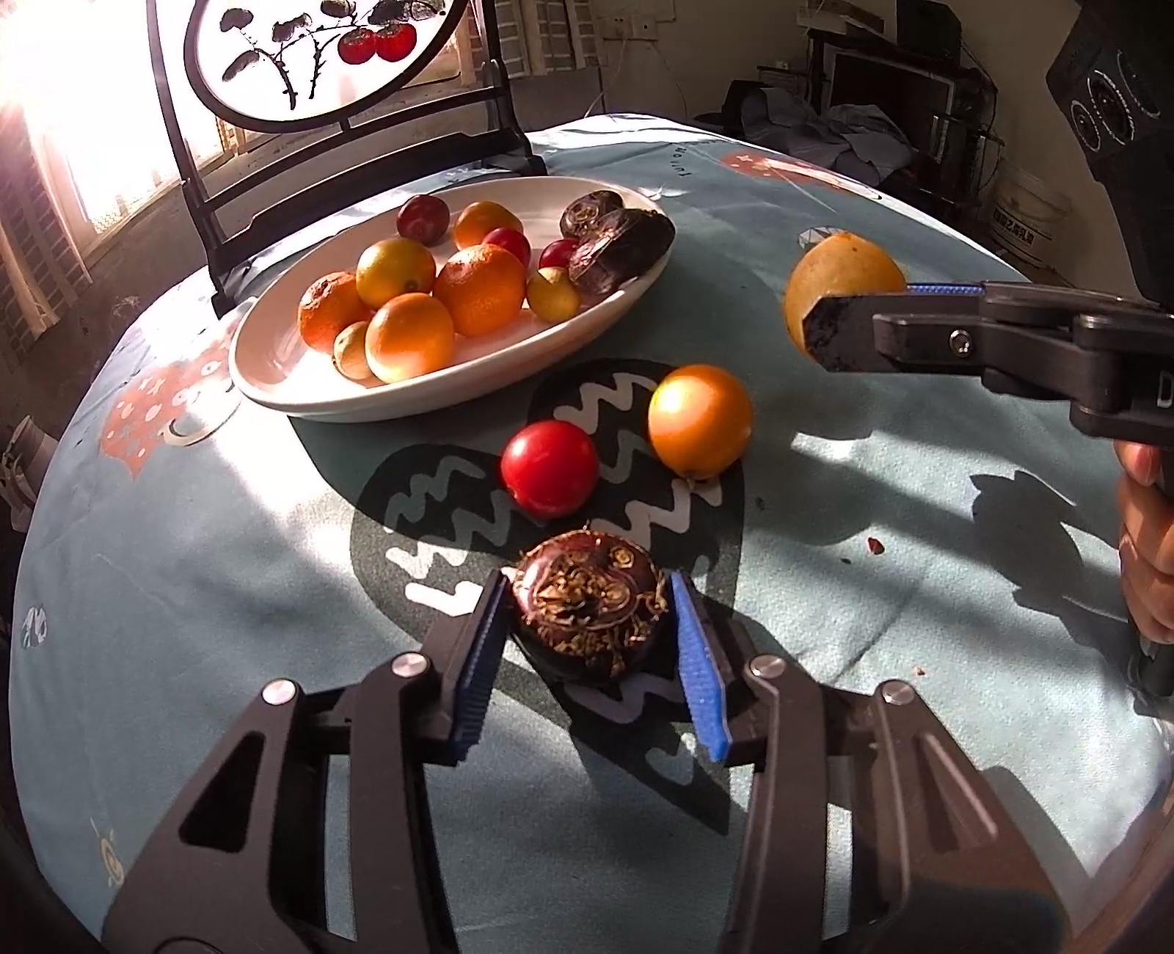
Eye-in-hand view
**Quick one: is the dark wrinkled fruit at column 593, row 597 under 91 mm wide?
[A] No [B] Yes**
[B]

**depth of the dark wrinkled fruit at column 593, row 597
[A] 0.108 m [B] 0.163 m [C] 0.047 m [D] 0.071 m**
[A]

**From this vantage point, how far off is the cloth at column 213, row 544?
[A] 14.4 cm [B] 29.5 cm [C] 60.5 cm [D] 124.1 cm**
[A]

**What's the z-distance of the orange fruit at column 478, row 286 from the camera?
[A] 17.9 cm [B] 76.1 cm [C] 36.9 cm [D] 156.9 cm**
[A]

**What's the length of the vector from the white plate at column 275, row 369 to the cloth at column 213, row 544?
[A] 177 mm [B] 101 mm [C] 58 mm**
[B]

